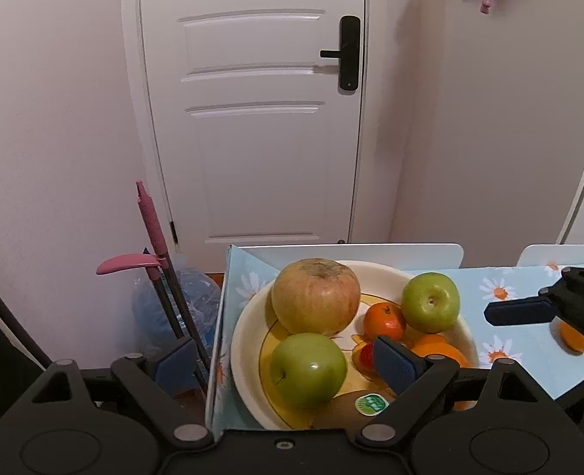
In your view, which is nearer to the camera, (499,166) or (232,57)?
(499,166)

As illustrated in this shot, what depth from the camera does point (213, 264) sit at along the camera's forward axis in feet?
4.780

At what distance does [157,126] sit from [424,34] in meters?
1.007

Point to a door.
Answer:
[255,109]

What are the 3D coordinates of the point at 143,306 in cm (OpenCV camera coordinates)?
(-43.9, 19.5, 85.4)

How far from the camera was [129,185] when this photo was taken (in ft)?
3.353

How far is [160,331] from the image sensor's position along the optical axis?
808mm

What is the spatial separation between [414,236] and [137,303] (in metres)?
0.989

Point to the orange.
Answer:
[438,349]

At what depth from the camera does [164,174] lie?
3.865 ft

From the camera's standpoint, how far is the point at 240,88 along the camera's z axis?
102.3 centimetres

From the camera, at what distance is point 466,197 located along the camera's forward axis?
0.778m

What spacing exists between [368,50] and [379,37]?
0.066m

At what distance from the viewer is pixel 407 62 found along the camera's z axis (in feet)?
3.196

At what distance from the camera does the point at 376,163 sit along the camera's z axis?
1.209 m

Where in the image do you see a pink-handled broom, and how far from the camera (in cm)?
(151,228), 41.3 cm

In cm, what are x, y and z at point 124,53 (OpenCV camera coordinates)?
(-57.5, -66.5, 87.3)

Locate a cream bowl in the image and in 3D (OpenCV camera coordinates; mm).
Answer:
[241, 336], at (-39, 77, 240)

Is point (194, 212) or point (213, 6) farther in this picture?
point (194, 212)

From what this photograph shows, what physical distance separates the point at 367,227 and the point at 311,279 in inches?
46.89

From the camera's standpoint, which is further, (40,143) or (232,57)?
(232,57)

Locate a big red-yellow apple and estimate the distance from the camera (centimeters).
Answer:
(315, 295), 23.6 centimeters
